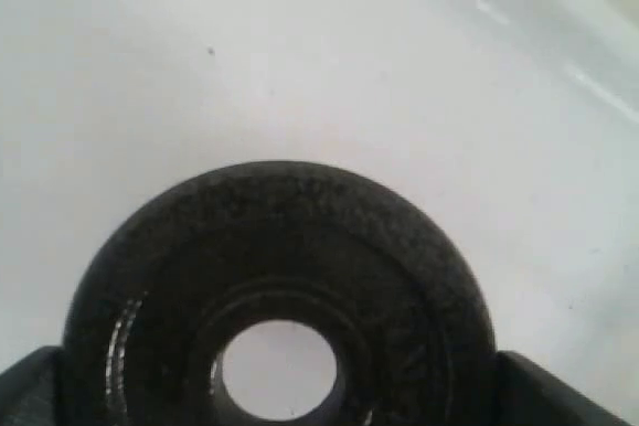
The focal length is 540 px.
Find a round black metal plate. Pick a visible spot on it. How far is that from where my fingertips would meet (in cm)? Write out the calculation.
Where the fingertips would meet: at (281, 386), depth ≈ 12.0 cm
Round black metal plate: at (245, 245), depth ≈ 10.2 cm
Ahead = object depth − fingertip depth = 10.2 − 12.0 = -1.8 cm
Right of the fingertips ≈ -0.7 cm
Down from the fingertips ≈ -3.1 cm
Straight-line distance = √(ahead² + right² + down²) = √((-1.8)² + (-0.7)² + (-3.1)²) = 3.7 cm
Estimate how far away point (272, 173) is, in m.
0.099
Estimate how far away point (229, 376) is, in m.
0.160
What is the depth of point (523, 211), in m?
0.156
